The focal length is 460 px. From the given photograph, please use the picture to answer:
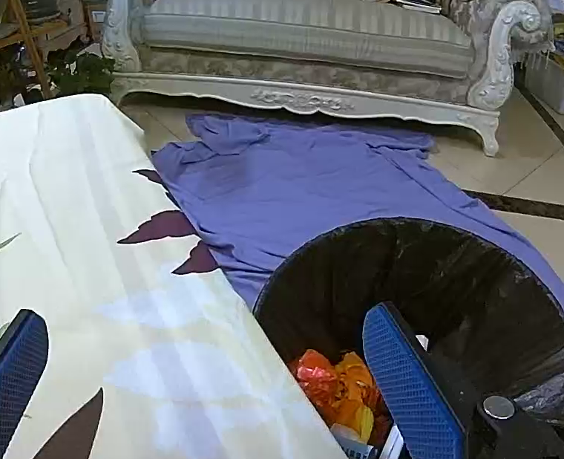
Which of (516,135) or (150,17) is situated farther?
(516,135)

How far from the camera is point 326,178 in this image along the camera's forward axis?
4.776 ft

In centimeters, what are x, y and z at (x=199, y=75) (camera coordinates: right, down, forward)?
(-30.3, -58.7, 164.8)

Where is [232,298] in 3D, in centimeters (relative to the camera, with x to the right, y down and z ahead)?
(-2.5, 3.6, 23.8)

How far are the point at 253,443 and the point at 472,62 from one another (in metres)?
1.67

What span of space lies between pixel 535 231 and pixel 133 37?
160.8 centimetres

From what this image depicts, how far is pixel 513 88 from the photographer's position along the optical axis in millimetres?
2419

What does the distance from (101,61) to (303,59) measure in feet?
2.44

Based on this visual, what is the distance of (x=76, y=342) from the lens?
0.675 ft

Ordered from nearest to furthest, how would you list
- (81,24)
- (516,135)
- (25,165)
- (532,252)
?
(25,165) → (532,252) → (516,135) → (81,24)

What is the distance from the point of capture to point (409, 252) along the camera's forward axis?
16.64 inches

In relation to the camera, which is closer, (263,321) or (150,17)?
(263,321)

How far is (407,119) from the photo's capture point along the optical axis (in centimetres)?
167.1

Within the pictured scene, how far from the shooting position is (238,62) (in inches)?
63.13

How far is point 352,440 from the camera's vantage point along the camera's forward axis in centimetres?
35.2

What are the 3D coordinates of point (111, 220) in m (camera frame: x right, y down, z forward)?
(-0.109, -0.005, 0.278)

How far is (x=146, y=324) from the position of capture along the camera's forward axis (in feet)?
0.72

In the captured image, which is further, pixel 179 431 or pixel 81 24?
pixel 81 24

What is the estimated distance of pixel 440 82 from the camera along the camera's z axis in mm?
1576

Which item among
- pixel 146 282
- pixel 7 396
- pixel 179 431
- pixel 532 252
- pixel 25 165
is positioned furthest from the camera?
pixel 532 252

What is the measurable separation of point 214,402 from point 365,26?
1.54 m

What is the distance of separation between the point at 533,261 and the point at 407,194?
462 mm

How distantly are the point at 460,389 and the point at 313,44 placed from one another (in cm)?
157.9
